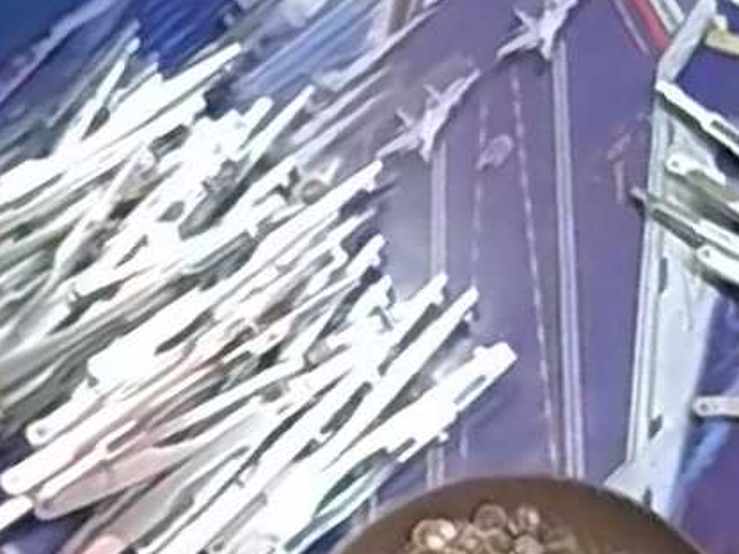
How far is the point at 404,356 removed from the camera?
1.245 feet

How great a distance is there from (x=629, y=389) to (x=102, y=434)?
143 mm

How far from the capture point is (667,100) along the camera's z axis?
1.408 ft

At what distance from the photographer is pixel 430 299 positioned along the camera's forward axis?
0.390 m

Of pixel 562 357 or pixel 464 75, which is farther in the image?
pixel 464 75

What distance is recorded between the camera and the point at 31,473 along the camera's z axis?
0.352m

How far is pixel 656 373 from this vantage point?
377mm

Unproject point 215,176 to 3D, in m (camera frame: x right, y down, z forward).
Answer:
(-0.044, -0.029, 0.410)

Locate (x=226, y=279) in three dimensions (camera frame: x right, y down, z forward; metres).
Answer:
(-0.039, 0.001, 0.384)

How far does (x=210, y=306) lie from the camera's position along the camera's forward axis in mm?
380

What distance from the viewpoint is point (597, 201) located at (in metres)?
0.412

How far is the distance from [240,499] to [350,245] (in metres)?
0.084

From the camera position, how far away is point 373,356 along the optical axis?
1.240 feet

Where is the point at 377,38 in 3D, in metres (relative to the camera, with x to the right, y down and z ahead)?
(0.003, -0.078, 0.454)

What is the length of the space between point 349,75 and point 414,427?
0.132 meters

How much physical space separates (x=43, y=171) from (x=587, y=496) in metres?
0.183

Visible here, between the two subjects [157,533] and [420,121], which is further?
[420,121]

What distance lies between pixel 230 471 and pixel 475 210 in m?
0.113

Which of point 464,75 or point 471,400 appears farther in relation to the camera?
point 464,75

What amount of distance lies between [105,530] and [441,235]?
13.1 cm

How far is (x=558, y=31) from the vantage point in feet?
1.478
